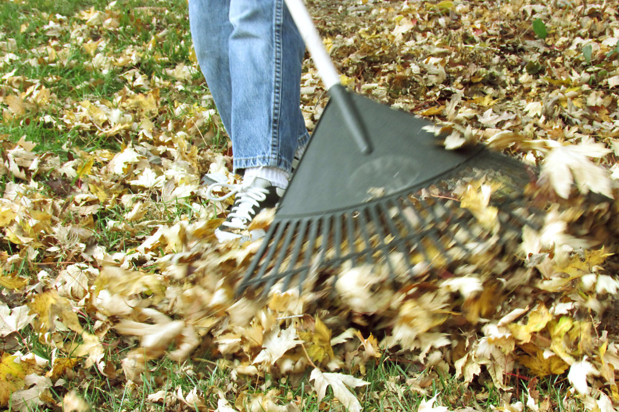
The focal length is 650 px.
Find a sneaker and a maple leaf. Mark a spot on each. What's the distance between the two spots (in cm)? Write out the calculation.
Sneaker: at (245, 209), depth ≈ 165.0 cm
Maple leaf: at (577, 169), depth ≈ 124.4 cm
Offset across the image ≈ 68.4 cm
Depth offset = 165.0 - 124.4 = 40.6 cm
Distance = √(offset across the image² + depth offset²) = √(68.4² + 40.6²) = 79.5 cm
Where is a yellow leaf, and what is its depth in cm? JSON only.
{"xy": [54, 311], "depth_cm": 141.5}
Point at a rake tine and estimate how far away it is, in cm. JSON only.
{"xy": [382, 241], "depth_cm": 123.2}
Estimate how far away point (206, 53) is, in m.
1.796
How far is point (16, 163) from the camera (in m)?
2.006
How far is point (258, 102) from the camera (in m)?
1.663
